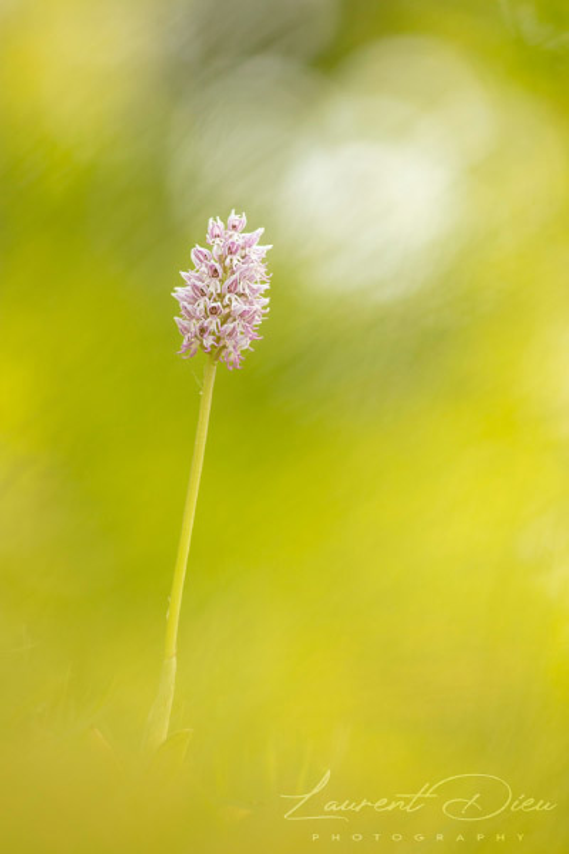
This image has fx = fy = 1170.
1. How far is the green stem near [179, 574] from me, looking through this camera?
1) 25.5 centimeters
2) 54.2 centimeters
3) 115.1 centimeters
2
2. How far is the spot at [549, 733] from me, looking through this camera?
1) 64.6 centimeters
2) 104.7 centimeters
1
3. How far is the spot at [258, 498] from me, looking through this camera?
1) 68.1 centimeters
2) 41.9 centimeters
1
4. How far is the spot at [239, 417] from me, looking through this camera?
1) 44.4 centimeters
2) 113.4 centimeters
3) 70.9 centimeters
3
5. How far is the spot at [377, 414] from me, looking through this camera?
1) 35.0 centimeters
2) 74.3 centimeters
2
